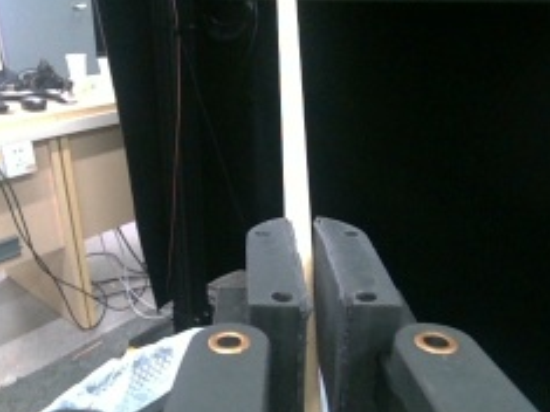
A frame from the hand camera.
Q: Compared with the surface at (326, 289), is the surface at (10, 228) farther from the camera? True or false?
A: True
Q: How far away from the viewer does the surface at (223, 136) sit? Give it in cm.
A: 142
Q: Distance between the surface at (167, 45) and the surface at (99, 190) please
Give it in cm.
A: 56
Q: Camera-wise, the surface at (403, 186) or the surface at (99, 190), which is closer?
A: surface at (403, 186)
